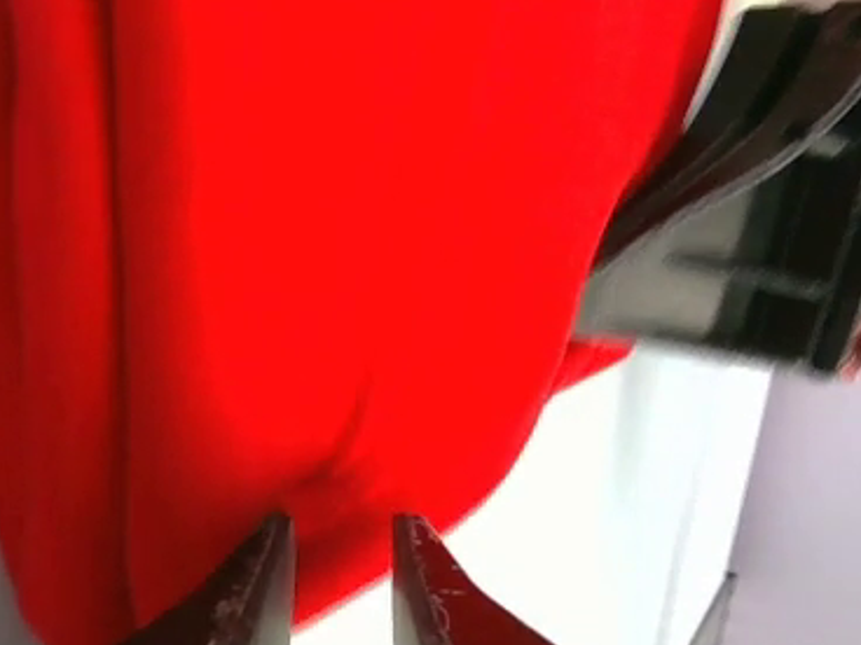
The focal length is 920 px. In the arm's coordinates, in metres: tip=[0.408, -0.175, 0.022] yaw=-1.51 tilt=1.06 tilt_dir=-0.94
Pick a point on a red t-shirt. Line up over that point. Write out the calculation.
Red t-shirt: pixel (281, 141)
Spot straight below the gripper: (313, 532)
Gap right in the image ≈ -0.004 m
Gap up in the image ≈ 0.062 m
Image right, in the arm's axes = (cos(yaw), sin(yaw)) = (cos(-1.51), sin(-1.51)) = (0.061, -0.998)
Image up, in the arm's axes = (-sin(yaw), cos(yaw)) = (0.998, 0.061)
Move = gap right × image right + gap up × image up = -0.004 × (0.061, -0.998) + 0.062 × (0.998, 0.061) = (0.062, 0.008) m
Goal = tip + move = (0.408, -0.175) + (0.062, 0.008) = (0.470, -0.167) m
Length of the move = √(0.062² + 0.008²) = 0.063 m
Already lined up (within 0.02 m)? 0.063 ≥ 0.02, so no
